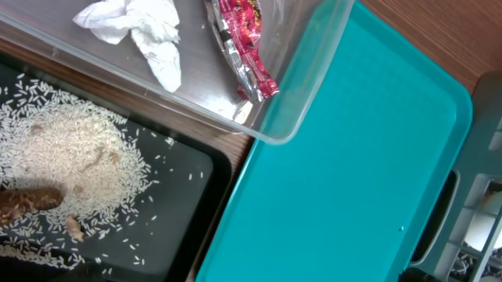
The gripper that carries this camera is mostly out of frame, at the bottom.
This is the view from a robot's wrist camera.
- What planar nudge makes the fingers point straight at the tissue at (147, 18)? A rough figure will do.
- The sideways and vertical offset from the gripper's axis to the tissue at (147, 18) is 87mm left and 75mm up.
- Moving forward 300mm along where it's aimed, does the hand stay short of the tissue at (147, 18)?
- No.
